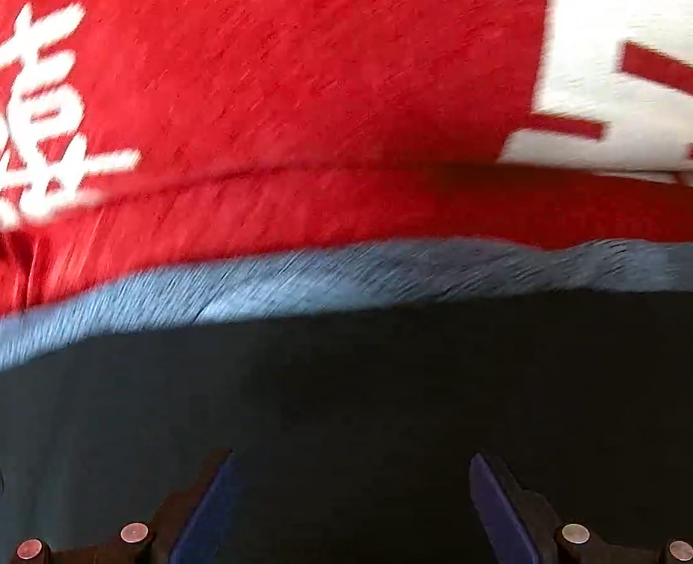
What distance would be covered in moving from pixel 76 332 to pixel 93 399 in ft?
0.136

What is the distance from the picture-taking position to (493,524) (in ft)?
0.269

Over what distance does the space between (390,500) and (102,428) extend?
130 millimetres

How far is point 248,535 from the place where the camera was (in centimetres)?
11.8

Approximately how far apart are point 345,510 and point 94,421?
4.75 inches

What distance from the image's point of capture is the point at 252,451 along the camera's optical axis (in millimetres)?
134

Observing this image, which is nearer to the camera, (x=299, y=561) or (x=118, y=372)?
(x=299, y=561)

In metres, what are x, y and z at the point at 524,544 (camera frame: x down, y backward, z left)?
(0.055, -0.064, -0.039)

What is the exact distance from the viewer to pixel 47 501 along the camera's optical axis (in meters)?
0.125

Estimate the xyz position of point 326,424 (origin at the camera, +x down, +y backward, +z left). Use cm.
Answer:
(5.2, -13.8, 0.7)

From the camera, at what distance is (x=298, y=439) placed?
0.135 metres

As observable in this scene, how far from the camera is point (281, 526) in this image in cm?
11.9

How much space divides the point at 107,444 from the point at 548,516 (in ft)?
0.558

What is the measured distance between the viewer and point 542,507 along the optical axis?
7.4cm

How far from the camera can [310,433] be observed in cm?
13.6

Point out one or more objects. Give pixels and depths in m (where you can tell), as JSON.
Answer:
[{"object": "lighter blue-grey strip", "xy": [352, 280]}, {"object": "pants", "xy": [352, 425], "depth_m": 0.137}]
